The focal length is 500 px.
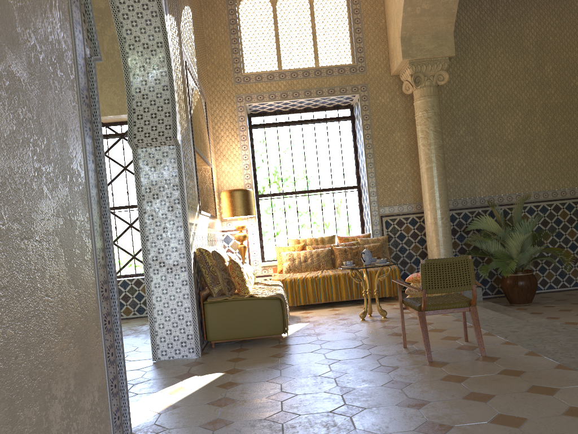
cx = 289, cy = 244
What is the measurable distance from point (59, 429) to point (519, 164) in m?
12.3

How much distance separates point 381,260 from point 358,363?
9.93 ft

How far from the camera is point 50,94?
3.05 meters

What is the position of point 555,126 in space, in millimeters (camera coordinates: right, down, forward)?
(6644, -2938, 12450)

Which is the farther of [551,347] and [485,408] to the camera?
[551,347]

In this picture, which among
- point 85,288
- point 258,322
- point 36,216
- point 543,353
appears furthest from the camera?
point 258,322

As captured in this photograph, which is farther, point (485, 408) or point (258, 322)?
point (258, 322)

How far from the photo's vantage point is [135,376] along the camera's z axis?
258 inches

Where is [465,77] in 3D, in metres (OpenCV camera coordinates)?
(4.38, -4.14, 12.38)

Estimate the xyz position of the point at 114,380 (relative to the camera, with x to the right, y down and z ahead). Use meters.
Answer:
(-1.28, 1.00, 3.67)

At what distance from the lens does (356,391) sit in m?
5.06

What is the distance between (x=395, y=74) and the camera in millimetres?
12240

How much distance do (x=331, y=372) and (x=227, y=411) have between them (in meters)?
1.50

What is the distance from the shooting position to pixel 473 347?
6.36 metres

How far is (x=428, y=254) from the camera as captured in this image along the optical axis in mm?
11784

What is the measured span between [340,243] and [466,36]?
6.00 m

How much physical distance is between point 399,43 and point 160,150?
6.75 m

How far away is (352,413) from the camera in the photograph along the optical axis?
4466mm

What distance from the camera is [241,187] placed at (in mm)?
12271

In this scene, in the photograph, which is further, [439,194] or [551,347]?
[439,194]

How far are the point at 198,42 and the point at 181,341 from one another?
7.01 meters

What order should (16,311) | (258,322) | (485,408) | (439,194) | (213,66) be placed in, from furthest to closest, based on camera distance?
1. (213,66)
2. (439,194)
3. (258,322)
4. (485,408)
5. (16,311)

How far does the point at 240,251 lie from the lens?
450 inches
